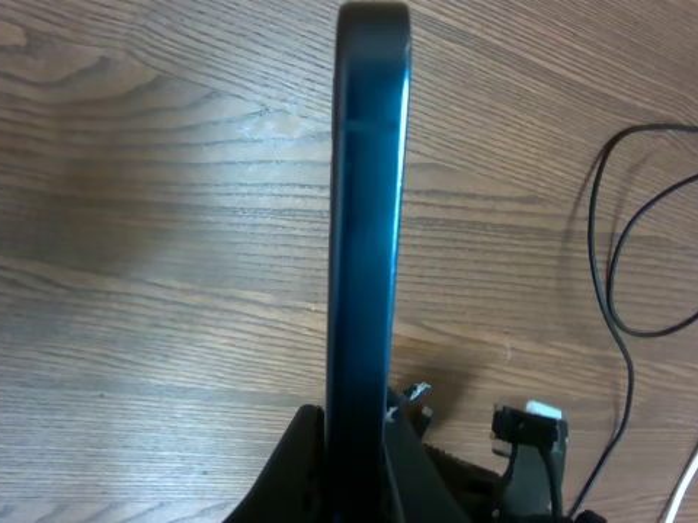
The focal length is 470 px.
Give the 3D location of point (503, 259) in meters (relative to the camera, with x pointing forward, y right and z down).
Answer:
(0.395, 0.127, -0.002)

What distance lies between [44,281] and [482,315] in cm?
32.1

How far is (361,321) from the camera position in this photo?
7.0cm

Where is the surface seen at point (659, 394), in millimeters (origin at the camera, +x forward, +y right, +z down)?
(522, 336, 144)

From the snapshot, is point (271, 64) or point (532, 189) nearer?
point (271, 64)

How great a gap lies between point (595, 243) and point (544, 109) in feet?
0.444

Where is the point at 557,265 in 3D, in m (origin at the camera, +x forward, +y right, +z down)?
(0.419, 0.182, 0.003)

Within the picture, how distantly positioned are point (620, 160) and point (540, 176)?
8.8cm

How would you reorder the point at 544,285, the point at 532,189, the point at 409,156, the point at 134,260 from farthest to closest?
1. the point at 544,285
2. the point at 532,189
3. the point at 409,156
4. the point at 134,260

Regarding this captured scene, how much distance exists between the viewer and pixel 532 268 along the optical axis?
1.343 feet

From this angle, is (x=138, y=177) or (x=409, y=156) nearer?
(x=138, y=177)

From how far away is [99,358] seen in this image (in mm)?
291

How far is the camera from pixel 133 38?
258mm

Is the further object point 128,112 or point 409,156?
point 409,156

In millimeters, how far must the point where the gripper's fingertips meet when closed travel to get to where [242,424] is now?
269

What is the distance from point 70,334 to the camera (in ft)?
0.923

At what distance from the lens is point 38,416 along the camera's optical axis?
285mm

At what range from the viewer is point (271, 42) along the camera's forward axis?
28.7cm

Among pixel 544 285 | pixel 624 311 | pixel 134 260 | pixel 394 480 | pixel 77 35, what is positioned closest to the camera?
pixel 394 480

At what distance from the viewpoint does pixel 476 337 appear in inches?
15.90

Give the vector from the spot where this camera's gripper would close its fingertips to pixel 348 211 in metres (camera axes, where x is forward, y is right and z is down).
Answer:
(-0.029, 0.005, -0.041)

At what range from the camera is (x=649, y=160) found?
43.1 centimetres

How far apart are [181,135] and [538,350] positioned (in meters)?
0.352

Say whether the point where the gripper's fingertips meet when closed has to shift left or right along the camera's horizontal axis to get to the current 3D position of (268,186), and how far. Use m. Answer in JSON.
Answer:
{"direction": "left", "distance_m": 0.048}

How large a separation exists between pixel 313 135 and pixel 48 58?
0.506 feet

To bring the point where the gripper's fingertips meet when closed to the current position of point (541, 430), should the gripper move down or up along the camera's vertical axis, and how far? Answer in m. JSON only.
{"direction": "down", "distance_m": 0.074}

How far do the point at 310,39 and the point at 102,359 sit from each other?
24.1cm
